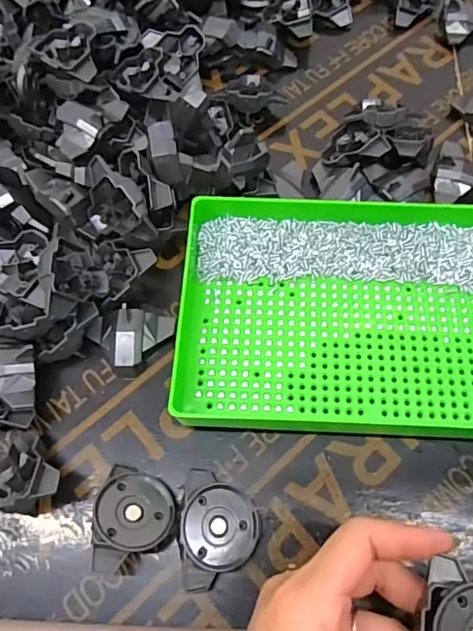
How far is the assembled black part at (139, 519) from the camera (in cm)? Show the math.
Edge pixels: (116, 464), (116, 572)
Actual size ≈ 6.0 cm
Apparent size = 572 − 464 = 108 px
Focal length ≈ 500 px
Depth = focal length × actual size / apparent size = 500 × 6.0 / 108 = 27.8 cm
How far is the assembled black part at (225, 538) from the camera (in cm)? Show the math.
Edge pixels: (203, 470), (203, 592)
Actual size ≈ 6.7 cm
Apparent size = 592 − 470 = 122 px
Depth = focal length × actual size / apparent size = 500 × 6.7 / 122 = 27.5 cm
